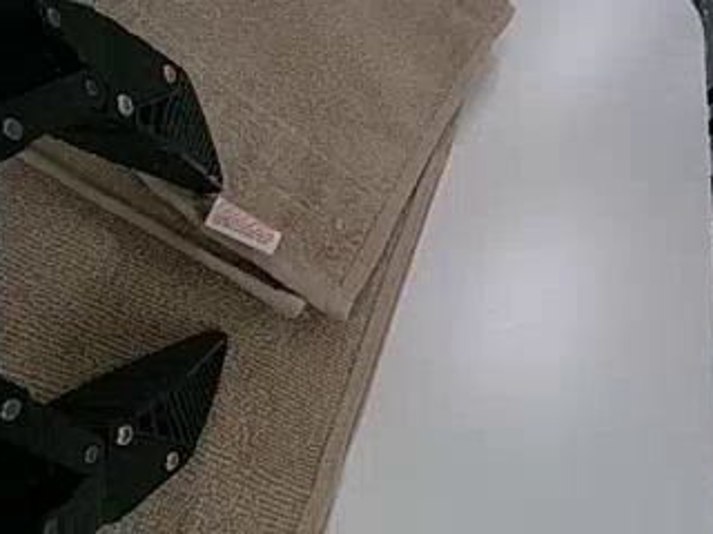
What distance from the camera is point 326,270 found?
0.682ft

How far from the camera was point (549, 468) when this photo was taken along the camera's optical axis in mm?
242

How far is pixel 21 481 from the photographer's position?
116 millimetres

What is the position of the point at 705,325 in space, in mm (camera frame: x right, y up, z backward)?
(263, -45, -342)

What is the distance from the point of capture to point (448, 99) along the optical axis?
0.276 metres

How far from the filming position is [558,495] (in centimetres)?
24.0

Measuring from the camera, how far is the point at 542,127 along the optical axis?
335mm

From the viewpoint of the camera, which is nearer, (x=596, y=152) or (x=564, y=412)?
(x=564, y=412)

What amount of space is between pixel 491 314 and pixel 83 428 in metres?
0.197

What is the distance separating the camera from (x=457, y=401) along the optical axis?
23.4 centimetres

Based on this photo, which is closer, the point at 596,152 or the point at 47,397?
the point at 47,397

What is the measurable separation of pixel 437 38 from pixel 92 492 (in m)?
0.281

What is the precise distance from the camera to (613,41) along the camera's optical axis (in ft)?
1.409

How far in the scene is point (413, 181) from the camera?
0.245m

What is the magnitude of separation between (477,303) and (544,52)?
0.237 meters

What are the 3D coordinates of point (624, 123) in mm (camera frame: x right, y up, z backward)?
(226, 121, -388)

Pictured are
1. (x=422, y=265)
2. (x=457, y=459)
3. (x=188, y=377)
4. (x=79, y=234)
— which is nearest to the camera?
(x=188, y=377)

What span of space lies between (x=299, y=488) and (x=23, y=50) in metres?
0.160

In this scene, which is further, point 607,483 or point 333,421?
point 607,483

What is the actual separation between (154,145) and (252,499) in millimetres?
125

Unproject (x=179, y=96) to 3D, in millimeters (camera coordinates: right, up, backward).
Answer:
(-55, 53, -156)

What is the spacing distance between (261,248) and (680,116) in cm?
44.9

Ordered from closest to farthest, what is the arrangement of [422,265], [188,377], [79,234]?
[188,377], [79,234], [422,265]
